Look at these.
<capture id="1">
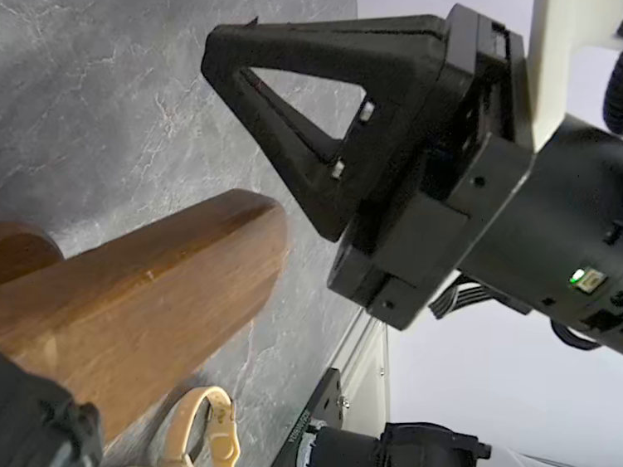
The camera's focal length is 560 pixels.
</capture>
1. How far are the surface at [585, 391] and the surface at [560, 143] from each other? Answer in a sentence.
I'd say 68.3 centimetres.
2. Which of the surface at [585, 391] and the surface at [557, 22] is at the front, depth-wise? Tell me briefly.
Looks like the surface at [557, 22].
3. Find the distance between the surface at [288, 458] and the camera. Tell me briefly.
46.9 centimetres, roughly.
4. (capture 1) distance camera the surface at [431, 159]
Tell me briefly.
Maybe 16.2 centimetres.
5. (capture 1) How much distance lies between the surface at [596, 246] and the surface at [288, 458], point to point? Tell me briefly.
Approximately 36.0 centimetres.
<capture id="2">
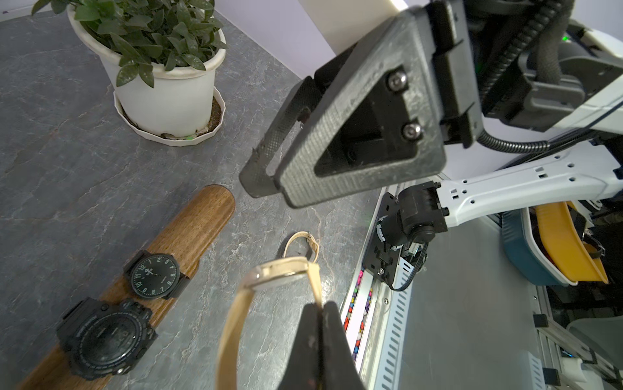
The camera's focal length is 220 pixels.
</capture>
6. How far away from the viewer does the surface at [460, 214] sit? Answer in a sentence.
Its depth is about 32.9 centimetres.
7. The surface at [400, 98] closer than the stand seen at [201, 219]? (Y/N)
Y
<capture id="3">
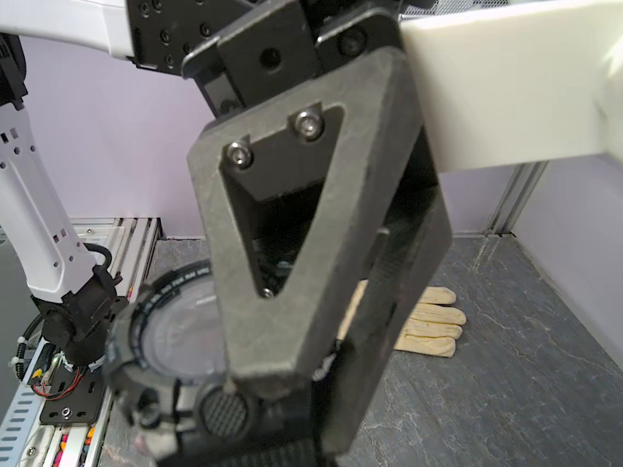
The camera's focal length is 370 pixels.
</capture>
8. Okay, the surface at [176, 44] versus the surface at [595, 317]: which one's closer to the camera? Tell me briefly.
Should be the surface at [176, 44].
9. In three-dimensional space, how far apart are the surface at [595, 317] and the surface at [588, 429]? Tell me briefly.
About 19.6 centimetres apart.
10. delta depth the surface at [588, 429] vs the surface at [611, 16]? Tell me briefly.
Around 43.8 centimetres deeper.
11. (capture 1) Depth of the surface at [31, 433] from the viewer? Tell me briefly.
Around 8.7 centimetres.
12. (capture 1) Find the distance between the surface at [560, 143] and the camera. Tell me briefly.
17.0 centimetres, roughly.
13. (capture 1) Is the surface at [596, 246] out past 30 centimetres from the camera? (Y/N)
N
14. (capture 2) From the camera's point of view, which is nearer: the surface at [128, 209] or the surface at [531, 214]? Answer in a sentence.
That would be the surface at [128, 209].
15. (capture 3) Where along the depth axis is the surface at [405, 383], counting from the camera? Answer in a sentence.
That's 53.0 centimetres.
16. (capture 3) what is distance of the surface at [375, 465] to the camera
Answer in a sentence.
That's 44.0 centimetres.
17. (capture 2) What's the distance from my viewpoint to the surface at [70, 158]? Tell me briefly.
Depth: 30.6 centimetres.
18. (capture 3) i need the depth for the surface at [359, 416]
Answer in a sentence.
The surface at [359, 416] sits about 8.1 centimetres away.
